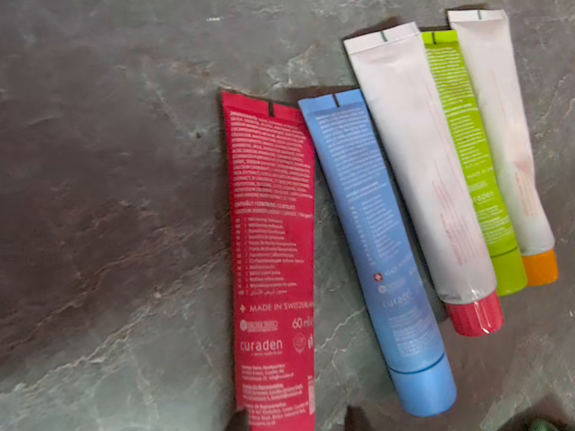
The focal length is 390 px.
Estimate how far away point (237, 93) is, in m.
0.167
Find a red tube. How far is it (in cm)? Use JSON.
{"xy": [270, 145], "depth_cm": 16.4}
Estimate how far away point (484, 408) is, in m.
0.244
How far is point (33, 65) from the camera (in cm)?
12.9
